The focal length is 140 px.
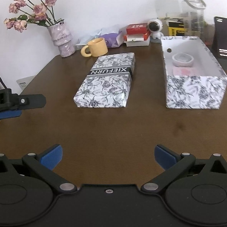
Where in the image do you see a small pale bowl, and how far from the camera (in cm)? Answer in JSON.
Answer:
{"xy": [184, 59], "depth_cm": 44.8}

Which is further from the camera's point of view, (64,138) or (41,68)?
(41,68)

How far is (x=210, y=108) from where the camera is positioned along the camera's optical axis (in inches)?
12.25

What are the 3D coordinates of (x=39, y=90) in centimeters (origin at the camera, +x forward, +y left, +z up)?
(60.8, 34.8, 10.9)

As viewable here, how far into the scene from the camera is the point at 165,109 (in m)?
0.356

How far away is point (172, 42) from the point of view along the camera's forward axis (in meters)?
0.453

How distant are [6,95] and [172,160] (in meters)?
0.164

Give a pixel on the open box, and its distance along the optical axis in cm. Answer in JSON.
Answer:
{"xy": [195, 70], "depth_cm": 39.8}

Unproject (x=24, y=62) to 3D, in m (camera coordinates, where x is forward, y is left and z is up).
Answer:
(1.064, 0.807, 0.460)

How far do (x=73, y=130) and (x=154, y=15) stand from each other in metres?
0.695

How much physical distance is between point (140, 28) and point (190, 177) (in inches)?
27.98

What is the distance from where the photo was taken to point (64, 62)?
757 mm

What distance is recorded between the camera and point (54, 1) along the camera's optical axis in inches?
20.30

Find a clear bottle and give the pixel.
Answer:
(193, 13)

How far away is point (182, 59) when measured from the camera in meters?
0.453

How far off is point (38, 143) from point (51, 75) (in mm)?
427

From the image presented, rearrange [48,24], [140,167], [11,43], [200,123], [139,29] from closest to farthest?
[140,167], [200,123], [139,29], [48,24], [11,43]

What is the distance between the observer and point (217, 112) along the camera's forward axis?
0.301 metres

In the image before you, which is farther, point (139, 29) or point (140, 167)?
point (139, 29)

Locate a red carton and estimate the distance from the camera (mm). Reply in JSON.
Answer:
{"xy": [136, 32], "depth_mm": 622}

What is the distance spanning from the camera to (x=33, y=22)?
23.95 inches
